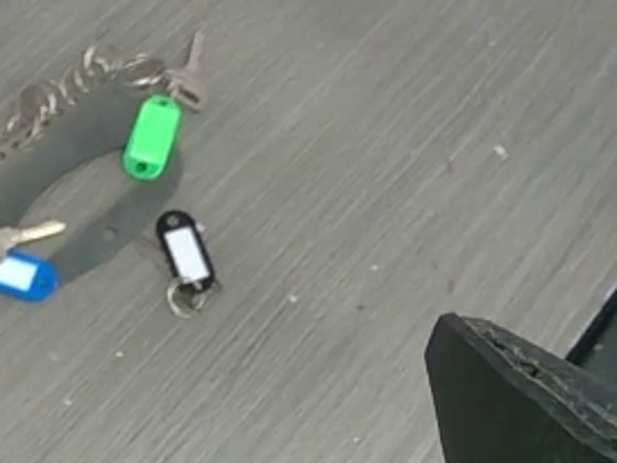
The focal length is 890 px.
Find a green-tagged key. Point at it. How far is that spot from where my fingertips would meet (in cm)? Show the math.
Where the fingertips would meet: pixel (184, 334), depth ≈ 14.9 cm
Green-tagged key: pixel (159, 119), depth ≈ 48.1 cm
Forward = object depth - fingertip depth = 48.1 - 14.9 = 33.2 cm
Right of the fingertips ≈ -2.0 cm
Down from the fingertips ≈ -7.5 cm
Straight-line distance = sqrt(forward^2 + right^2 + down^2) = sqrt(33.2^2 + (-2.0)^2 + (-7.5)^2) = 34.1 cm
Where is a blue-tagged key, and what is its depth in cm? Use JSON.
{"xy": [28, 278], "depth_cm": 44.3}
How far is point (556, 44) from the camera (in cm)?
54.9
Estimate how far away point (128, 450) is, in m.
0.423
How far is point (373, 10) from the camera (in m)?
0.540
